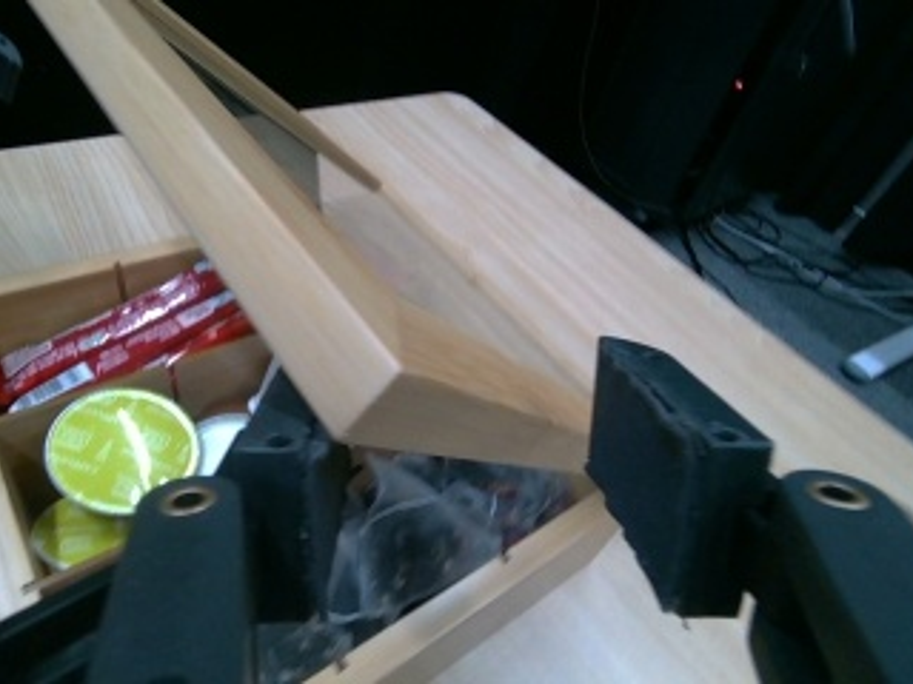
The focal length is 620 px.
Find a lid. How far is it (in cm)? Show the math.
Pixel: (124, 448)
Opposite edges: (56, 487), (178, 407)
Apparent span = √((178 − 56)² + (487 − 407)²) = 146 px
Real span ≈ 5.1 cm
Depth = focal length × real span ÷ apparent span = 620 × 5.1 ÷ 146 = 21.7 cm
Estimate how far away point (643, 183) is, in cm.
164.7
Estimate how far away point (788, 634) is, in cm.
6.5
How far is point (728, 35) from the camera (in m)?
1.356
